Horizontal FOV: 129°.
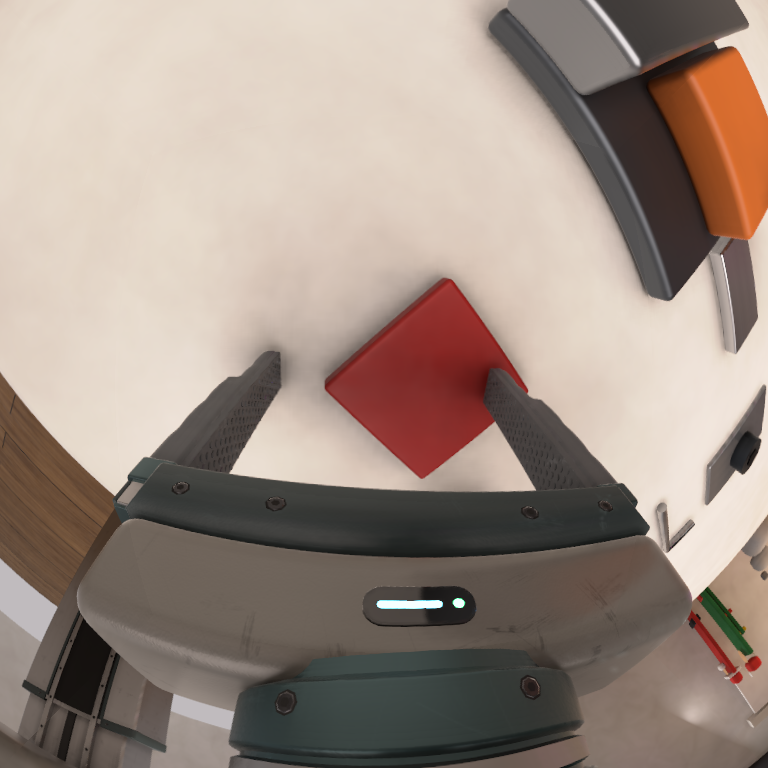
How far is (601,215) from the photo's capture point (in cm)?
19.6

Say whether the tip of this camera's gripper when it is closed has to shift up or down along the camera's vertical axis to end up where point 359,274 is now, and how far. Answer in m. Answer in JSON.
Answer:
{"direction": "up", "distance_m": 0.060}

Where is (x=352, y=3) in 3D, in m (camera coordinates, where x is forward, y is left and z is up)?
(0.120, 0.020, 0.244)

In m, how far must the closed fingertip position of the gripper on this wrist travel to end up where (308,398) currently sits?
0.052

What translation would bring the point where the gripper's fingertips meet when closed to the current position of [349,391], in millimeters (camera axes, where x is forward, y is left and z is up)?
(-5, 21, -8)

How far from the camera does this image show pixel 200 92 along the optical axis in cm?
13.2

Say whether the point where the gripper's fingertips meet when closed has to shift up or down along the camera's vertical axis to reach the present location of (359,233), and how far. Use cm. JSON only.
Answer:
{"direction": "up", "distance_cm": 8.3}

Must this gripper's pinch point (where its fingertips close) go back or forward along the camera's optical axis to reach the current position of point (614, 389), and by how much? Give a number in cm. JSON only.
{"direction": "forward", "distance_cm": 4.7}

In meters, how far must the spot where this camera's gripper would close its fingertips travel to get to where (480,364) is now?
0.061

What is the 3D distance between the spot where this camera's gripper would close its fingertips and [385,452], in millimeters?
62

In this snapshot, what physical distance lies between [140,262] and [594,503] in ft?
0.824

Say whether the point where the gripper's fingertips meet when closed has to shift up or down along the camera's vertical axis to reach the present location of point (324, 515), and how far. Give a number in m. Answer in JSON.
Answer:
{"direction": "down", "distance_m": 0.032}

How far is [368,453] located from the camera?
9.42 inches

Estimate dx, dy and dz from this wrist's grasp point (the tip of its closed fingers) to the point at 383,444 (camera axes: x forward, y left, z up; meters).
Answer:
(0.014, 0.001, -0.044)

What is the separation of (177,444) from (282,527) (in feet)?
0.203

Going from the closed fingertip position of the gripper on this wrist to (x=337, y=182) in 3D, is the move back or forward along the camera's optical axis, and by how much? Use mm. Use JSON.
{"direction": "back", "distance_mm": 38}

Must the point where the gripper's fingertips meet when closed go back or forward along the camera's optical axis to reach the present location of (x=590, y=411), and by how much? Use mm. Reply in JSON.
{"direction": "forward", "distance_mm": 51}

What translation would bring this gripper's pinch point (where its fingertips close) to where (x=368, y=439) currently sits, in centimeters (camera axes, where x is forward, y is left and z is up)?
(2.7, 1.1, -4.3)

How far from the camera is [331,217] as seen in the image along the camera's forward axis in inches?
7.01

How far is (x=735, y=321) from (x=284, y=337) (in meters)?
0.457
